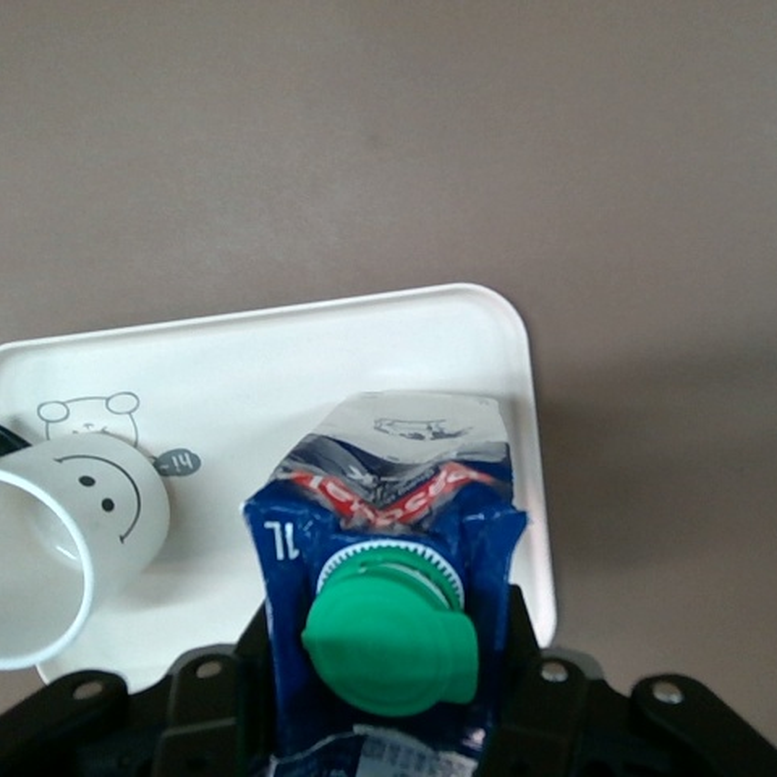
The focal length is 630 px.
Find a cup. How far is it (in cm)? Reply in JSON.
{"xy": [38, 533], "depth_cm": 34.0}
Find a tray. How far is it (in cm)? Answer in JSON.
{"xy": [214, 395], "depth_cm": 34.5}
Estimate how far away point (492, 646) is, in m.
0.140
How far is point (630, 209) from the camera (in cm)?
32.3
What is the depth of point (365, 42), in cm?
31.8
